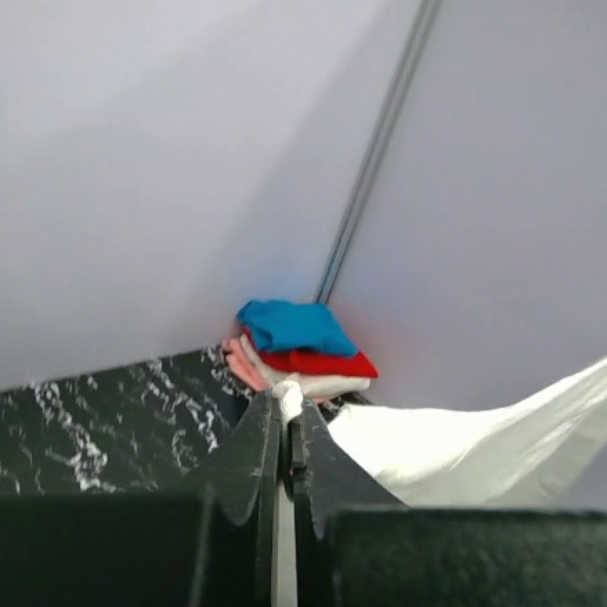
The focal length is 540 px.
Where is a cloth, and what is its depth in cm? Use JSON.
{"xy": [284, 325], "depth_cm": 108.5}
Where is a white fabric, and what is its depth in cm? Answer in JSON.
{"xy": [314, 386], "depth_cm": 106.2}
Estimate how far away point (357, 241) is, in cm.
120.3
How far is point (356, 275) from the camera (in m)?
1.22
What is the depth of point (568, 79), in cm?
82.7
